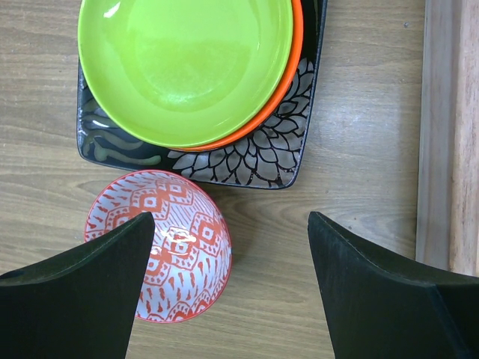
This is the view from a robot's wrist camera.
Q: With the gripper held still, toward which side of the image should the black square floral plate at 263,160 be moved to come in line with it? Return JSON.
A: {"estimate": "left"}
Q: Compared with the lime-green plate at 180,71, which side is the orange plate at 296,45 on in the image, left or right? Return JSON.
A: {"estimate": "right"}
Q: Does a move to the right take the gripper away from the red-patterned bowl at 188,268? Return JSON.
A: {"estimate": true}
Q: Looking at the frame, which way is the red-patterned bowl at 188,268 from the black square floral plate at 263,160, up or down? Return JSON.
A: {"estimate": "down"}
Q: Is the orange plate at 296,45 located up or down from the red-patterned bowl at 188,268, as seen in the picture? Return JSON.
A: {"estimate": "up"}
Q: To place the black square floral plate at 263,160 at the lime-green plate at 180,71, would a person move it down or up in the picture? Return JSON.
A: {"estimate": "up"}
